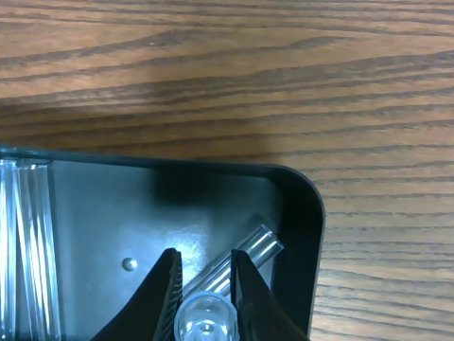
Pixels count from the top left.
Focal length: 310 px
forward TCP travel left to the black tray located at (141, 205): 71 mm
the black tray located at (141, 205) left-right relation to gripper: left
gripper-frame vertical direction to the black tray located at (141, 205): down
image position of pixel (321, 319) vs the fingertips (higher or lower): lower
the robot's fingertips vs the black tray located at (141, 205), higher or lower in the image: lower
